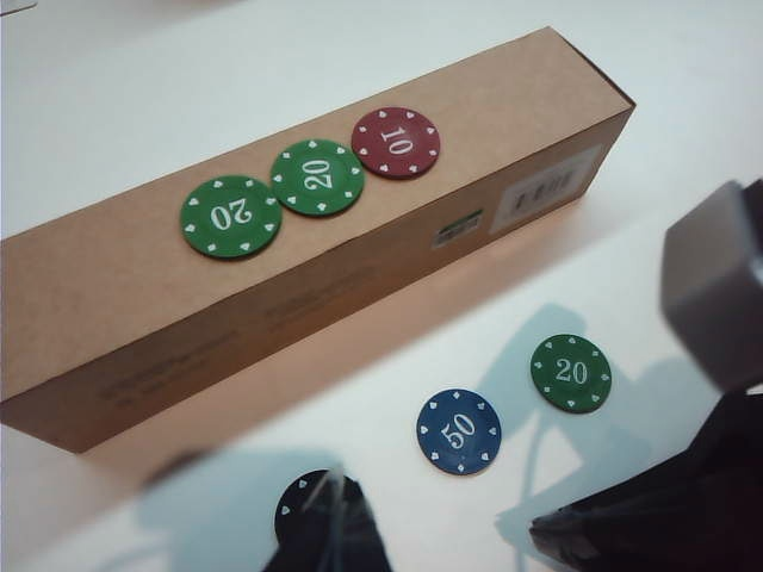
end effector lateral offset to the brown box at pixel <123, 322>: Left by 9 cm.
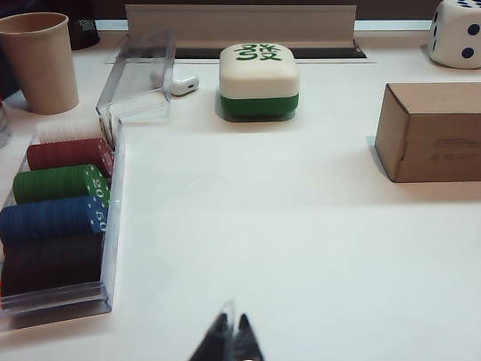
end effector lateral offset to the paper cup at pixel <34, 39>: Left by 23 cm.
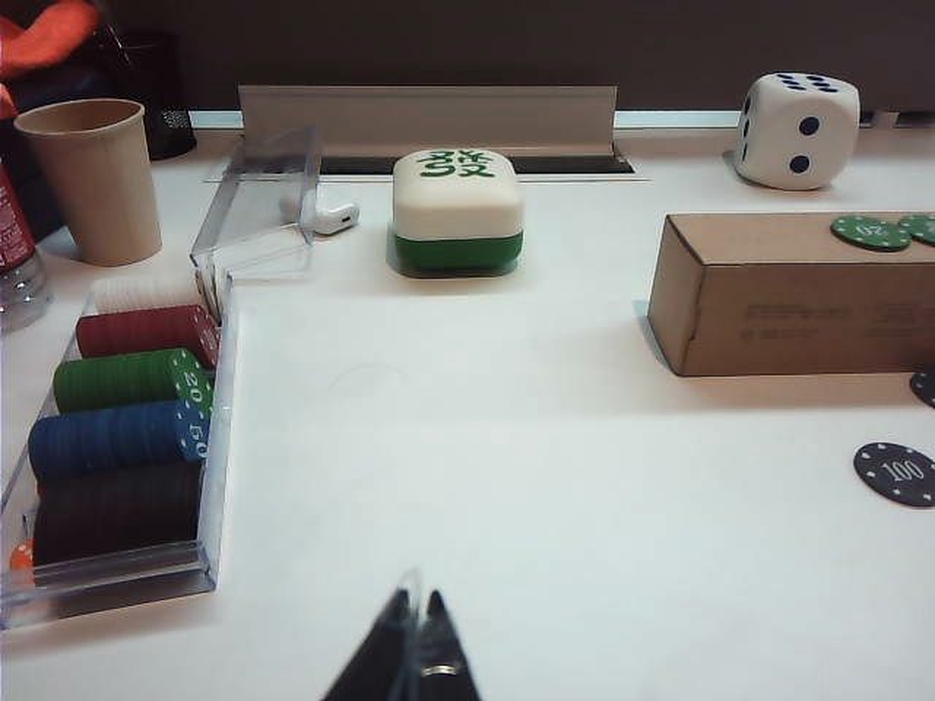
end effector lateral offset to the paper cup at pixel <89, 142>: Left by 23 cm.
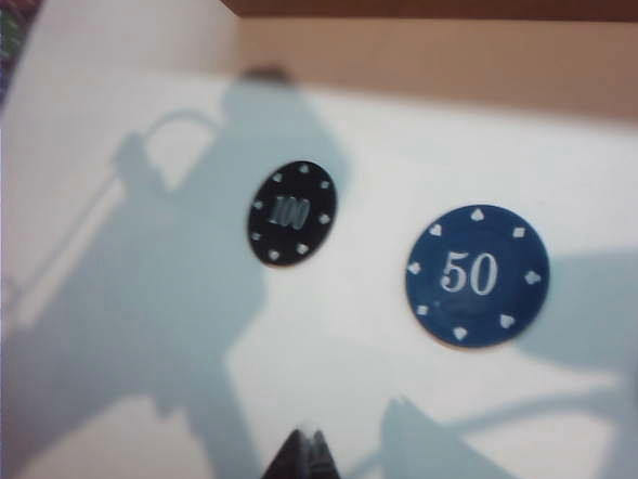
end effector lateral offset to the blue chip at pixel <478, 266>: Right by 4 cm.
